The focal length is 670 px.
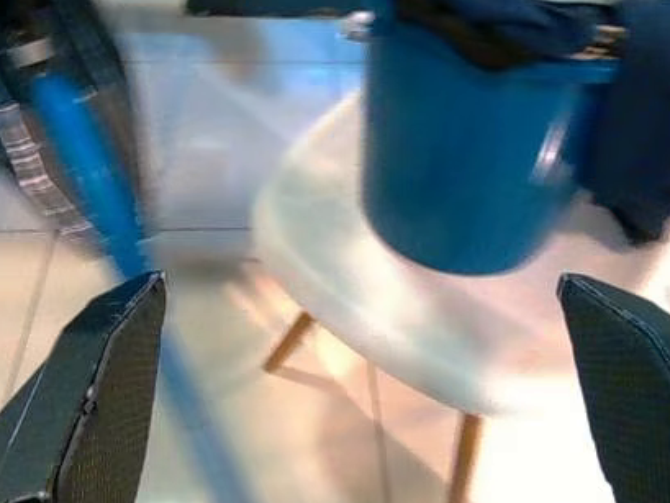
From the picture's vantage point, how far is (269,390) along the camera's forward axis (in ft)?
3.456

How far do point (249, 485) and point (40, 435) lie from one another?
94.4 cm

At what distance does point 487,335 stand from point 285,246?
239 millimetres

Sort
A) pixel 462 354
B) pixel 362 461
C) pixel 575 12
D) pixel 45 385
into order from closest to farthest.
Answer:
pixel 45 385, pixel 575 12, pixel 462 354, pixel 362 461

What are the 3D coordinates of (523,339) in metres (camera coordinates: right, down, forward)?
(0.185, 0.085, 0.661)

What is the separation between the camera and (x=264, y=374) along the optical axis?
107.3 centimetres

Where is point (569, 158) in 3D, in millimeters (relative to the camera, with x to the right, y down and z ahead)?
(208, -84, 588)

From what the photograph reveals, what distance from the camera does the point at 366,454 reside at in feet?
3.256

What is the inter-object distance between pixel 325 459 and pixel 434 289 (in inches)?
15.74

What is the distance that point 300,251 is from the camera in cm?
74.4

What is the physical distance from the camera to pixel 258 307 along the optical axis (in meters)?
1.156

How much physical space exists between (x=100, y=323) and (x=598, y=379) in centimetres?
7.3

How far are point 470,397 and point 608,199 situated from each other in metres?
0.221

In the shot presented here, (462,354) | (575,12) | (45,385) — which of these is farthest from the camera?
(462,354)

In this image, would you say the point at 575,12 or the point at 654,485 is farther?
the point at 575,12

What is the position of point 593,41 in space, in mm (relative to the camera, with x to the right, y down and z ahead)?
(194, -157, 489)

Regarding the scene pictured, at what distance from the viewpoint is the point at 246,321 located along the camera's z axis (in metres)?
1.136

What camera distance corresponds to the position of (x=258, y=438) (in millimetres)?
1003

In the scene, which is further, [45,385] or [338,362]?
[338,362]

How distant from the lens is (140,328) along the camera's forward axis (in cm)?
9.6

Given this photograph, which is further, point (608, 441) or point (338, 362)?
point (338, 362)

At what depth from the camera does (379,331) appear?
677 mm

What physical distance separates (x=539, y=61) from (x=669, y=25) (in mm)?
95
